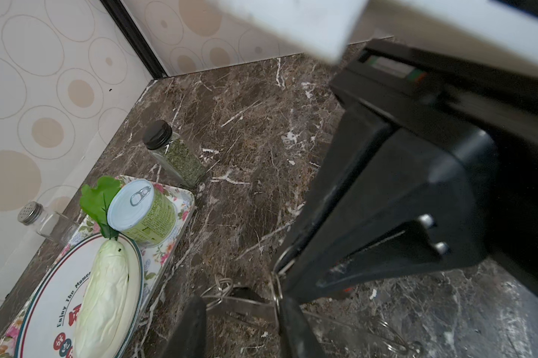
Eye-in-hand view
For my lab report, what is the width of the spice jar at (172, 153) (centimeters)? Number only.
Answer: 5
How big is the spice jar at (172, 153) along its longest side (centimeters)? Number only.
Answer: 11
I need to know which of the white cabbage at (102, 305) and the spice jar at (172, 153) is farther from the camera.
Answer: spice jar
